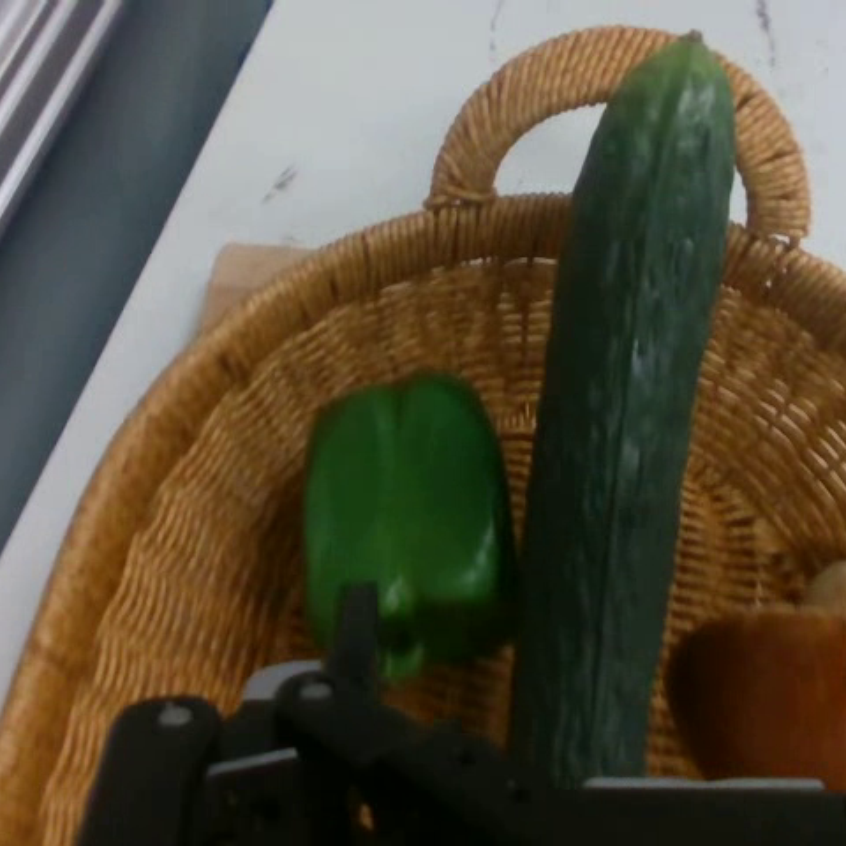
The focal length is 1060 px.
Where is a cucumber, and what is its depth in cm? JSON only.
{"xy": [626, 423], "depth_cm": 25.3}
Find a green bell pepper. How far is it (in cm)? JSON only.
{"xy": [409, 512], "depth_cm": 28.8}
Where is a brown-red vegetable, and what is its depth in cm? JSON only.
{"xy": [776, 697], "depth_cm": 26.3}
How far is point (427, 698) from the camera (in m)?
0.331
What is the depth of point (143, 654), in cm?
31.2
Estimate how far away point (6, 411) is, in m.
0.464
